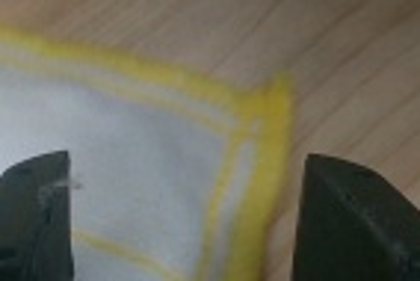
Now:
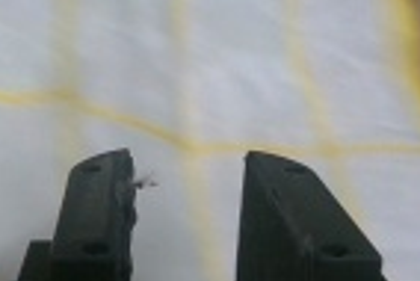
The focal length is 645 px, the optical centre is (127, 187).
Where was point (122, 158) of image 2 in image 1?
on the gripper
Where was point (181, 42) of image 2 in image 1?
hidden
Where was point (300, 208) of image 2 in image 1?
on the gripper
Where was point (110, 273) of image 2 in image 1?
on the gripper
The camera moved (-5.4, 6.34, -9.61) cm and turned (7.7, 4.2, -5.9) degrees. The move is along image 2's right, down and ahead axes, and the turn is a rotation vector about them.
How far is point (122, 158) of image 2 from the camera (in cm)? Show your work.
In image 1: it moves with the camera, so can't triangulate
Depth by eye ≈ 11.2 cm
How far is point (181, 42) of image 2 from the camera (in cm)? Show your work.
In image 1: hidden, so can't triangulate
Depth by eye ≈ 22.2 cm
